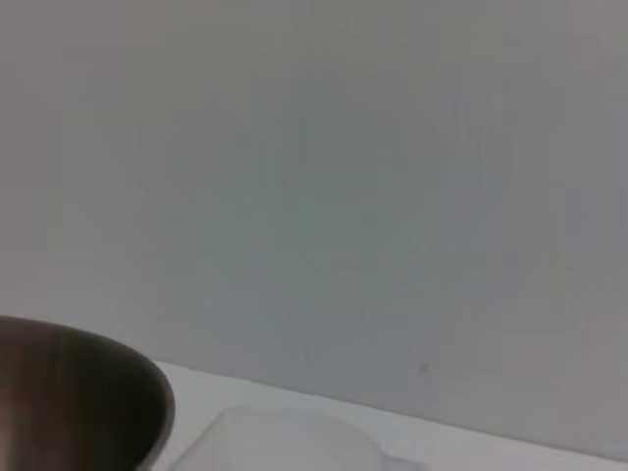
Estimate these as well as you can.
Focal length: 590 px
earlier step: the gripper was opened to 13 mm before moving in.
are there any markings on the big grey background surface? a couple of small faint spots
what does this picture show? it's a blurry close view of a dark rounded object and a whitish object in front of a mostly bare grey background.
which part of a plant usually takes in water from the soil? the roots
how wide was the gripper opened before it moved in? it was opened to 13 mm.
Checking: how far is the surface at column 325, row 17 from my camera right now? The surface at column 325, row 17 is at a depth of 377 mm.
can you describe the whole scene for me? a plain grey surface fills most of the view, with a paler white surface running along the bottom. a dark, rounded, shiny-looking object is cut off at the lower left, and a pale whitish object sits next to it at the bottom edge. it's all a bit blurry.
How much more remote from the camera is the surface at column 25, row 22 than the point @ column 295, row 443? From the camera, the surface at column 25, row 22 is more distant than the point @ column 295, row 443 by 72 mm.
